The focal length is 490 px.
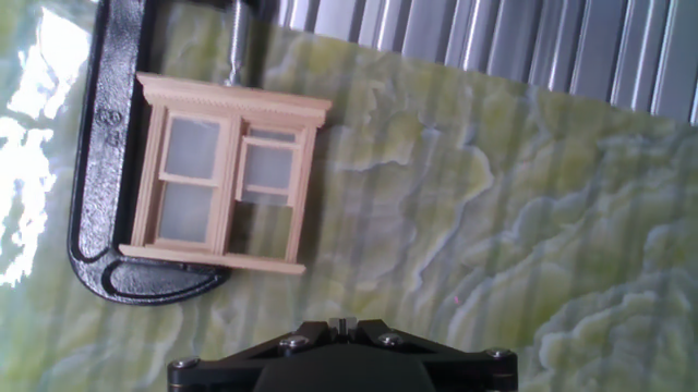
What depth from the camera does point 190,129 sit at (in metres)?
0.412

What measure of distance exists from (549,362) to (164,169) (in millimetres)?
372

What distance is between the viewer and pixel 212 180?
16.15 inches

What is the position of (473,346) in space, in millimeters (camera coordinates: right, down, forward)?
(107, 137, 435)

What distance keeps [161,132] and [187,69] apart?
0.061 m

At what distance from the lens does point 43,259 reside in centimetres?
41.5

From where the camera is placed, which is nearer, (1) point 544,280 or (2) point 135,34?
(2) point 135,34

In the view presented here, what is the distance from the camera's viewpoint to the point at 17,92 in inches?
16.41

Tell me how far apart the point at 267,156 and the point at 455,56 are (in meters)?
0.189

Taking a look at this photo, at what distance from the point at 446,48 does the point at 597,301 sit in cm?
26.3

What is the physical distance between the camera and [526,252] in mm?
440

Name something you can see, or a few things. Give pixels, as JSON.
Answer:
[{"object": "window", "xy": [224, 179]}]

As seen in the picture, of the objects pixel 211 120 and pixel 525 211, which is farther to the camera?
pixel 525 211

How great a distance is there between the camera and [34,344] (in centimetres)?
41.4

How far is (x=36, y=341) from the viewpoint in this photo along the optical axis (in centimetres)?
41.4

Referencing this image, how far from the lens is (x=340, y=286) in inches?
16.91

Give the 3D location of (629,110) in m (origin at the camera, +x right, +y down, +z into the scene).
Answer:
(0.251, -0.074, 0.448)
